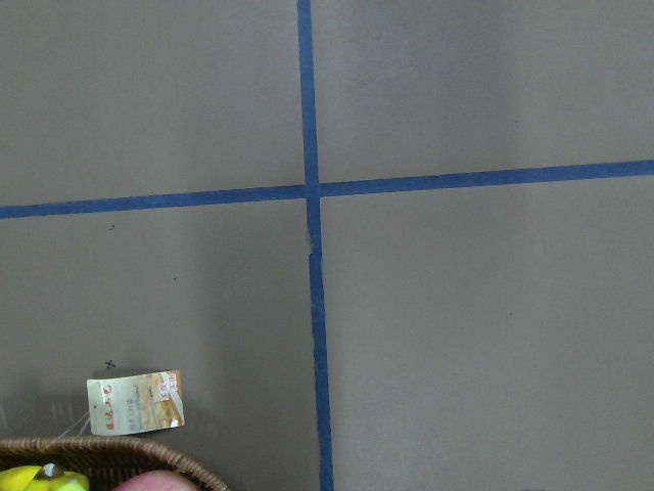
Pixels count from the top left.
Seen from the camera, the spot at pixel (349, 298) lies at a depth of 35 centimetres.
As for the spot at pixel (28, 119) and the spot at pixel (39, 442), the farther away is the spot at pixel (28, 119).
The straight-line distance between the spot at pixel (502, 232) and the spot at pixel (349, 298) is 12 centimetres.
The segment joining the spot at pixel (28, 119) and the spot at pixel (485, 326) has a length of 39 centimetres.
The estimated distance from the spot at pixel (11, 362) to the spot at pixel (334, 157) is 31 centimetres.
In camera coordinates, the spot at pixel (334, 157) has a depth of 35 centimetres.
